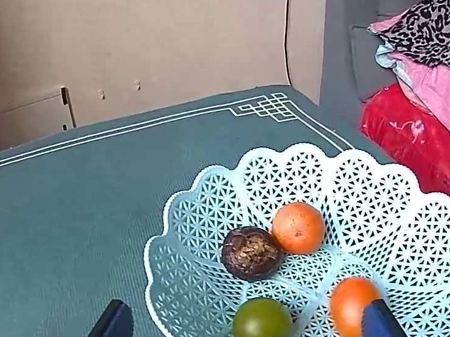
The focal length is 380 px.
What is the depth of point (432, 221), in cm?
25.7
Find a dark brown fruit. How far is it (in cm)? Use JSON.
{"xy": [252, 253], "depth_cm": 25.4}
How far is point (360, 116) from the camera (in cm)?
155.2
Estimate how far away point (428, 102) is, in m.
1.237
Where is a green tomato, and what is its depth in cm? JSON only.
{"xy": [262, 325], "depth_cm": 21.2}
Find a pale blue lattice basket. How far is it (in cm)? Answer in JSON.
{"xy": [408, 200], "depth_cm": 27.5}
